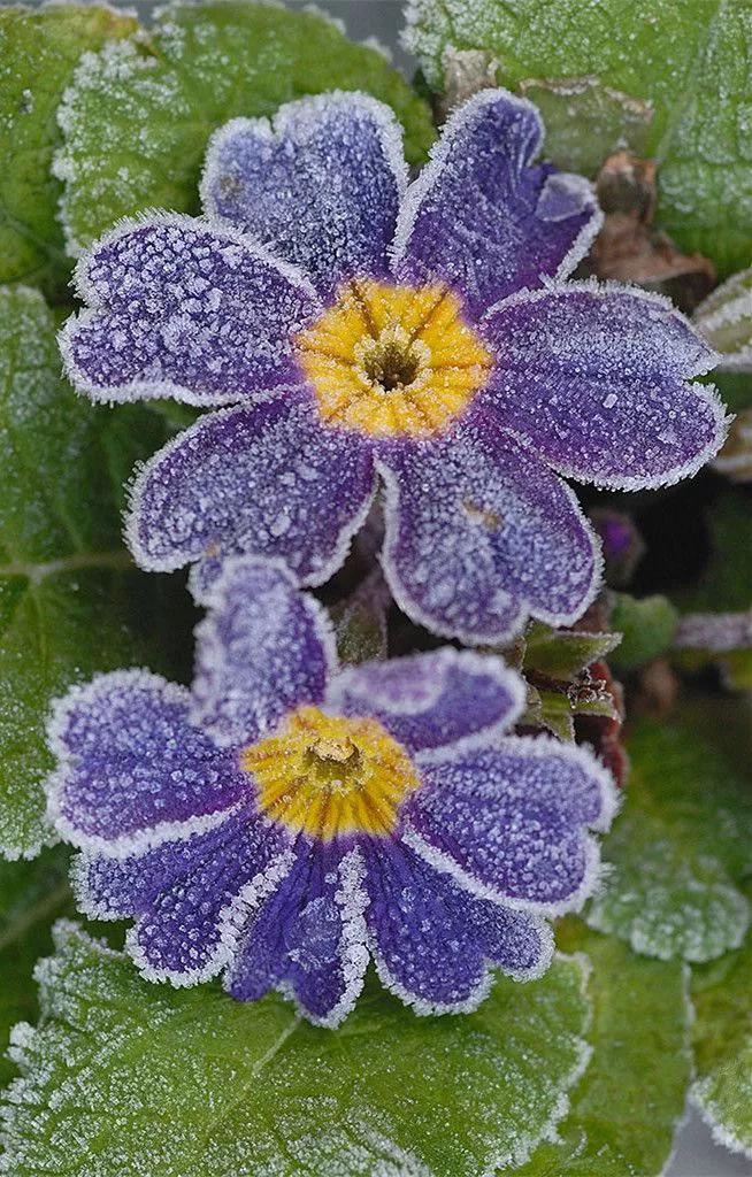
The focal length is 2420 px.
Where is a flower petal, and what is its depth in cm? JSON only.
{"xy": [185, 314], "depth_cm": 12.7}
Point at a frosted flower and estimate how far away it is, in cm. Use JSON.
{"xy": [391, 362], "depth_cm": 13.5}
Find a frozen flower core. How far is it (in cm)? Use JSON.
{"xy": [393, 359], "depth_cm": 13.5}
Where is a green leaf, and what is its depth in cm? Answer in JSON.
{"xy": [564, 649], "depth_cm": 13.3}
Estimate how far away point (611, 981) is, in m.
0.149
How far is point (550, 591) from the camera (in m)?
0.124
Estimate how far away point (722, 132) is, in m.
0.147
